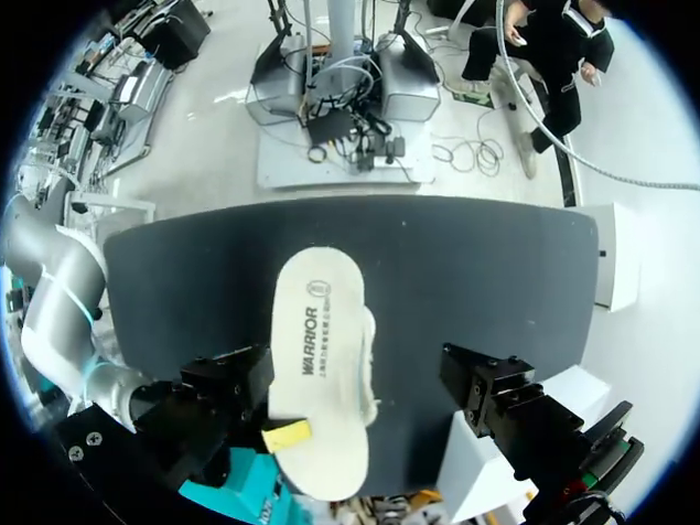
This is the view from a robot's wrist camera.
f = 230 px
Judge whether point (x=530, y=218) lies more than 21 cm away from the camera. yes
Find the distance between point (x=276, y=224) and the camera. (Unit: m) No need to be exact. 0.31 m
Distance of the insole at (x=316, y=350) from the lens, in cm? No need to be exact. 16 cm
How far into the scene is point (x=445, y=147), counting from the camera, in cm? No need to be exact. 104 cm
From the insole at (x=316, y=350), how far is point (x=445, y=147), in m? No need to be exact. 1.22 m
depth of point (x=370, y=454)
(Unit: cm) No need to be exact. 35 cm
